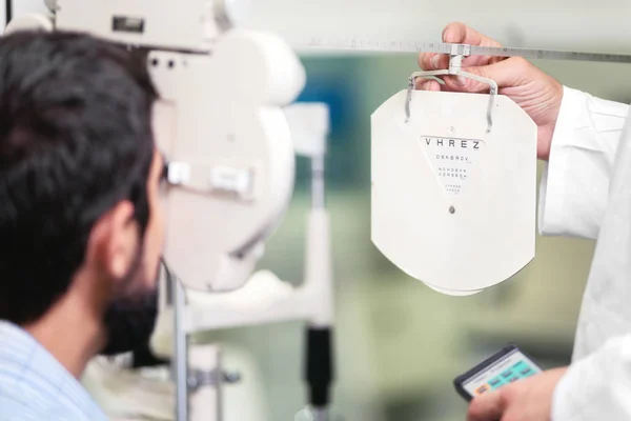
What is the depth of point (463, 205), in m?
1.47
